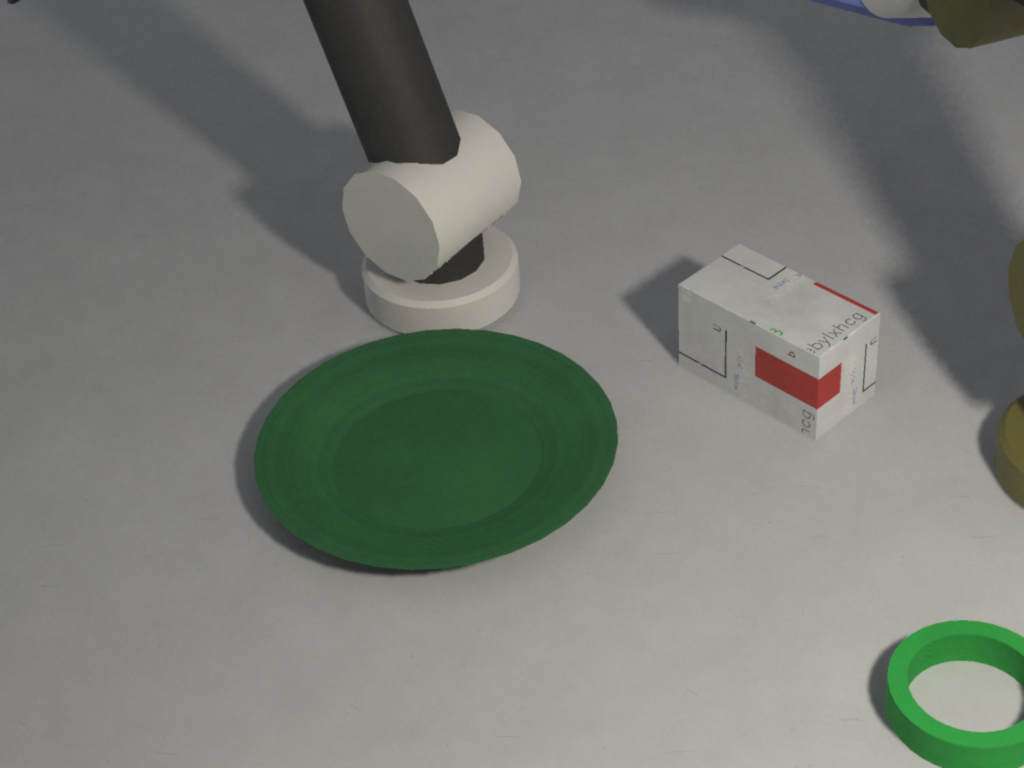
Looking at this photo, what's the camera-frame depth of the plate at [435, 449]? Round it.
1.3 metres
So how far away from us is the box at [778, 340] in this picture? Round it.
1.3 metres
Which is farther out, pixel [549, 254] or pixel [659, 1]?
Pixel [659, 1]
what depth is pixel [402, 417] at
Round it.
1.3 metres
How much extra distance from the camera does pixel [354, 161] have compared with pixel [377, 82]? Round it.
0.3 metres
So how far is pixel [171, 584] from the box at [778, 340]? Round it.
0.4 metres
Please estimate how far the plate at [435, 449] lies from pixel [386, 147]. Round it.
0.2 metres
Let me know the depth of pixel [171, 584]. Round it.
1.2 metres
